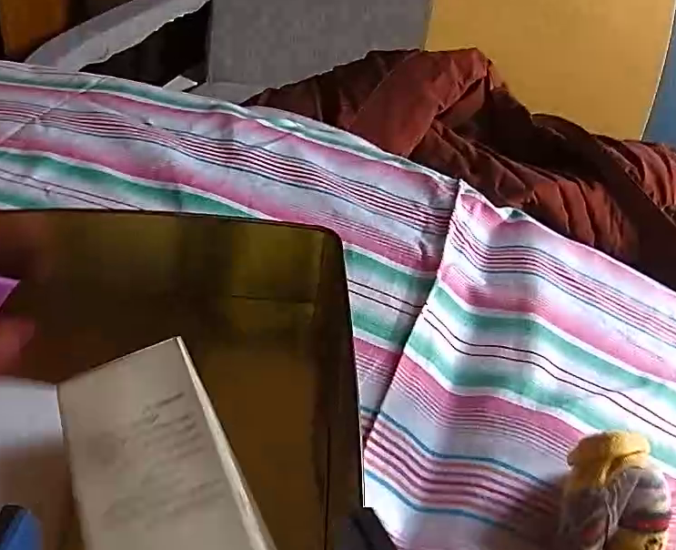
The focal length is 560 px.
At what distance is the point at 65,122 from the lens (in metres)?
0.422

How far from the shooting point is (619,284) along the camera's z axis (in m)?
0.379

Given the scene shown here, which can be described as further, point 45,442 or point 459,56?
point 459,56

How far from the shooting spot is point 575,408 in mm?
280

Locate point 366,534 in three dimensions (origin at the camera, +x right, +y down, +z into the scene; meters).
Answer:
(0.007, 0.047, 0.097)

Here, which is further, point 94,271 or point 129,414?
point 94,271

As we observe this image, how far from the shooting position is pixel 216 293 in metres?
0.285

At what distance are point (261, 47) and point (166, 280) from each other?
0.758 meters

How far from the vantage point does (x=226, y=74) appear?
3.156ft

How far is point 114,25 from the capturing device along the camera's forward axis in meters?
0.674

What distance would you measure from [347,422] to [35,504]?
4.74 inches

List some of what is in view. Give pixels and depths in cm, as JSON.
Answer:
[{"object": "cream box", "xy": [166, 495], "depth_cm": 15.3}, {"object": "yellow toy", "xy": [612, 527], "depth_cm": 18.8}]

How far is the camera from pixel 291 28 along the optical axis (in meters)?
0.893

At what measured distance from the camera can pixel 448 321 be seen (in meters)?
0.315

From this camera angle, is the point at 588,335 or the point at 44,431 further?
the point at 588,335

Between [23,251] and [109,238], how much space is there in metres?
0.052

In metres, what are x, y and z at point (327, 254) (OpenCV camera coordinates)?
(-0.005, -0.010, 0.265)

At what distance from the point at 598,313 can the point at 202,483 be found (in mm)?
291
